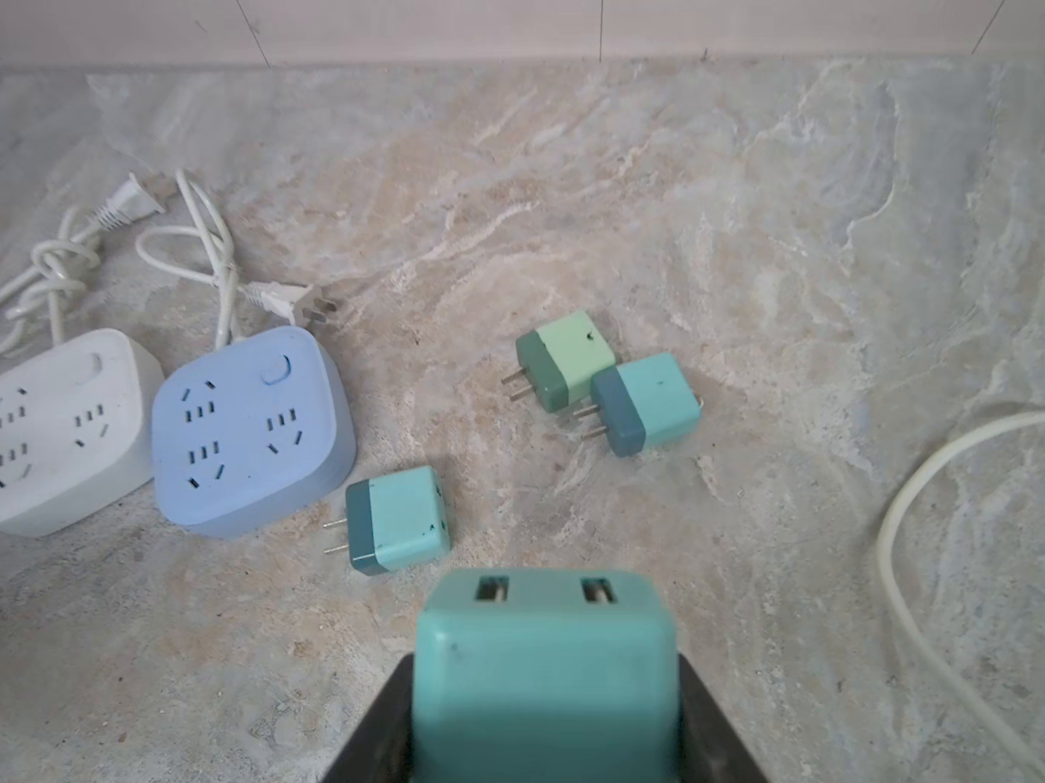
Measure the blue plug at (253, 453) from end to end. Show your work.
Actual size ≈ 10.1 cm
Endpoints: (214, 352), (279, 518)
Size in pixels = sqrt((279 - 214)^2 + (518 - 352)^2) = 178 px
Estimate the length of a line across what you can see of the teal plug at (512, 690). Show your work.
Actual size ≈ 3.9 cm
Endpoints: (413, 690), (678, 690)
Size in pixels = 678 - 413 = 265 px
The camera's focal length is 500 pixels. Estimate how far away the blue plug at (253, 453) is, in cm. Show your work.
Distance = focal length * actual size / size in pixels = 500 * 10.1 / 178 = 28.4 cm
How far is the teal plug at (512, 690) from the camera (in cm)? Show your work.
Distance = focal length * actual size / size in pixels = 500 * 3.9 / 265 = 7.4 cm
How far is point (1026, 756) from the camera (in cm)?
20.5
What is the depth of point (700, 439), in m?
0.278
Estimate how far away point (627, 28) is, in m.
0.442
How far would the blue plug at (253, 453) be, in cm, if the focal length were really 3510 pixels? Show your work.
Distance = focal length * actual size / size in pixels = 3510 * 10.1 / 178 = 199.2 cm
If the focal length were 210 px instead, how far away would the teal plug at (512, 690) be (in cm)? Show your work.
Distance = focal length * actual size / size in pixels = 210 * 3.9 / 265 = 3.1 cm
